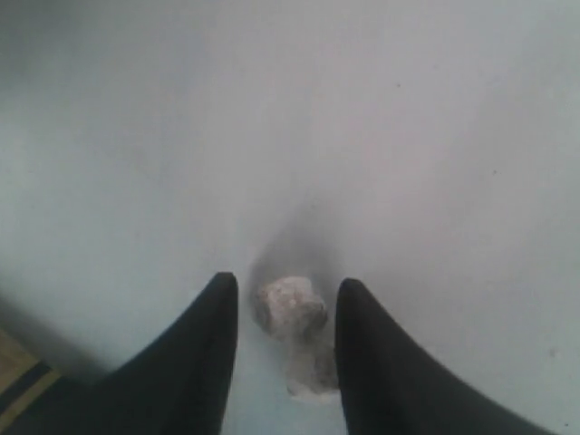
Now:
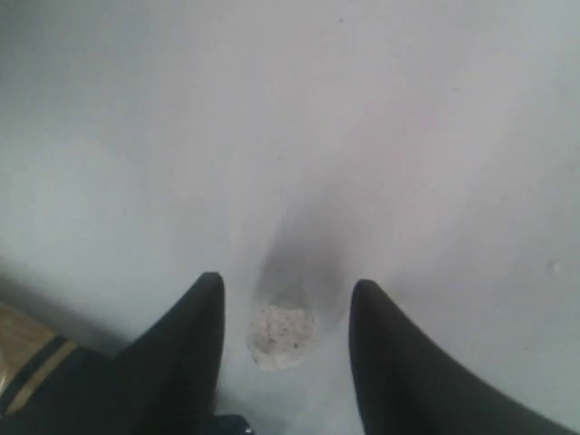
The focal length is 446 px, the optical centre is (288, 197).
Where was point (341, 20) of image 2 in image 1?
[403, 85]
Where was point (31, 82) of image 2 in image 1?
[65, 80]
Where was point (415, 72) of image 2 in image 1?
[465, 149]
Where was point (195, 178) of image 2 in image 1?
[225, 213]
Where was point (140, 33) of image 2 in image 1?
[196, 55]
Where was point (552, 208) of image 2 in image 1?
[567, 300]
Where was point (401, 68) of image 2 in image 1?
[452, 143]
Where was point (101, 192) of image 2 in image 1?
[121, 210]
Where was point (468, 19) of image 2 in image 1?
[523, 110]
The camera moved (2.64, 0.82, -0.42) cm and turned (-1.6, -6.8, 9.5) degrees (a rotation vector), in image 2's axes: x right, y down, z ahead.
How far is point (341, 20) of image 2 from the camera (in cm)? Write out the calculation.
In image 1: (403, 85)
Lens distortion: small
Without the rotation = (403, 85) rotated by (1.6, 6.8, -9.5) degrees = (440, 45)
Parallax in x = 440 - 341 = 99 px
Pixels from centre = 440 - 288 = 152 px
Depth = (focal length * move right - pixels from centre * move ahead) / parallax = (446 * 2.64 - 152 * (-0.42)) / 99 = (1177.44 - (-63.84)) / 99 = 1241.28 / 99 = 12.5 cm
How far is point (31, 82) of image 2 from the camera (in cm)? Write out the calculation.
In image 1: (65, 80)
Lens distortion: small
Without the rotation = (65, 80) rotated by (1.6, 6.8, -9.5) degrees = (110, 106)
Parallax in x = 110 - 31 = 79 px
Pixels from centre = 110 - 288 = -178 px
Depth = (focal length * move right - pixels from centre * move ahead) / parallax = (446 * 2.64 - (-178) * (-0.42)) / 79 = (1177.44 - 74.76) / 79 = 1102.68 / 79 = 14.0 cm
